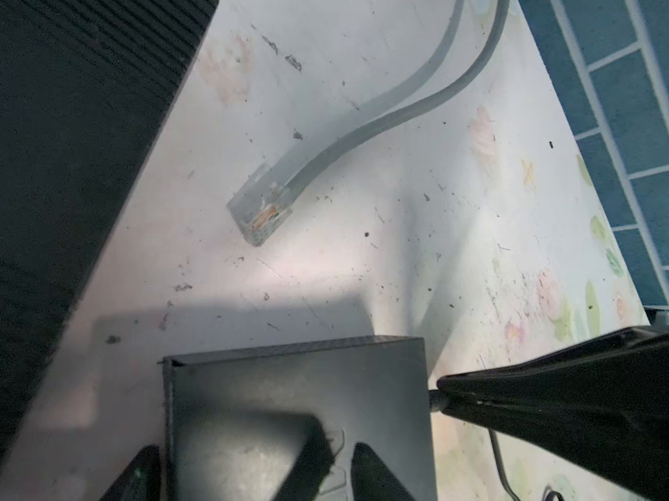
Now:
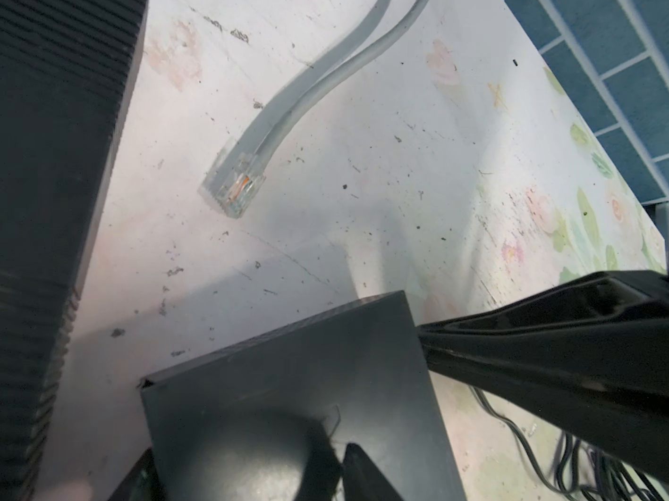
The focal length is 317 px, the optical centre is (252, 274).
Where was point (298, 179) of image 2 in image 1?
[322, 218]
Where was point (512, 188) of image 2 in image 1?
[525, 268]
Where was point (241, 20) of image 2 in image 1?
[297, 47]
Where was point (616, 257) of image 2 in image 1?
hidden
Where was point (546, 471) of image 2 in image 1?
out of view
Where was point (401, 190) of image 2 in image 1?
[420, 249]
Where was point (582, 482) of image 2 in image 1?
out of view
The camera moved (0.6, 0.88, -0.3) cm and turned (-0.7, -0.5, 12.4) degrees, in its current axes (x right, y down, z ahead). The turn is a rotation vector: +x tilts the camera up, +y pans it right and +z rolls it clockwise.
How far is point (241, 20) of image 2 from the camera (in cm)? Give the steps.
Same point in image 1: (297, 47)
Lens distortion: small, but non-square pixels can throw off triangulation
Depth by eye ≈ 14.8 cm
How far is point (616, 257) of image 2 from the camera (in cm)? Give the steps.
Same point in image 1: hidden, so can't triangulate
Depth by eye ≈ 30.1 cm
